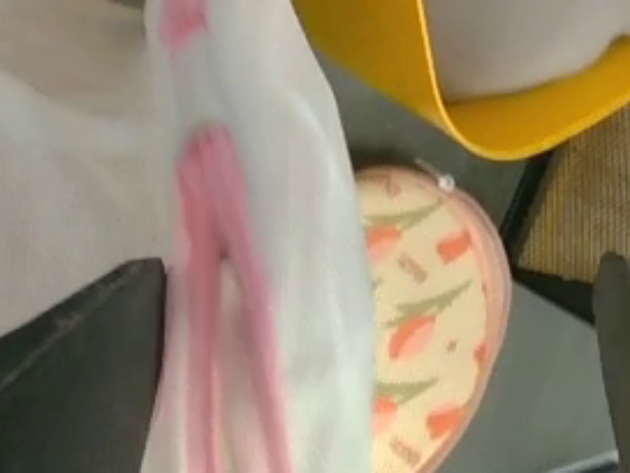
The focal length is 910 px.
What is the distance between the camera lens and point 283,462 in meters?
0.163

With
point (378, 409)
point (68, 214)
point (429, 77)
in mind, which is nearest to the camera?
point (68, 214)

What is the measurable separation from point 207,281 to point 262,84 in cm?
3.5

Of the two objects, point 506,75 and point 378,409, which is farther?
point 378,409

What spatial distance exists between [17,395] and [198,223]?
0.215 ft

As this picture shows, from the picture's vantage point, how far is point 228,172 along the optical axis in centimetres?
15.5

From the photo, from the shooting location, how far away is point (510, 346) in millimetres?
584

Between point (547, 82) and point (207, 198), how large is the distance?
0.788 feet

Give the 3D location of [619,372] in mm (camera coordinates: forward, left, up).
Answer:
(133, -45, -20)

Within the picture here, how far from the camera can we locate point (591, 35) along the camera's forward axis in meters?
0.354

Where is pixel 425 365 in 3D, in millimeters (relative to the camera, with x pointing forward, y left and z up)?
(479, -58, -67)

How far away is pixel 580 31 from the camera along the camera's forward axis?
348mm

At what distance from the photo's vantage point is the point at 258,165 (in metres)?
0.156

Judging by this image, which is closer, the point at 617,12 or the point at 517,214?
the point at 617,12

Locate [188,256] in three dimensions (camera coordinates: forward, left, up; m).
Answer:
(0.157, 0.021, -0.003)

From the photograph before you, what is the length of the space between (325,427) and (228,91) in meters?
0.064

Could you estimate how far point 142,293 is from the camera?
137 millimetres

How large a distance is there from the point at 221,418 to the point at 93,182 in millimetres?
55

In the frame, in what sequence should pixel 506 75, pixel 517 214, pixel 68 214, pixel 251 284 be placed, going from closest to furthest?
1. pixel 251 284
2. pixel 68 214
3. pixel 506 75
4. pixel 517 214

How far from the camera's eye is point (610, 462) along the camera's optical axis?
2.443ft

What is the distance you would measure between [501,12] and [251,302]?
0.209m

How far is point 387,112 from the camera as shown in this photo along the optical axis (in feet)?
1.444

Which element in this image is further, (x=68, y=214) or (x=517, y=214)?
(x=517, y=214)
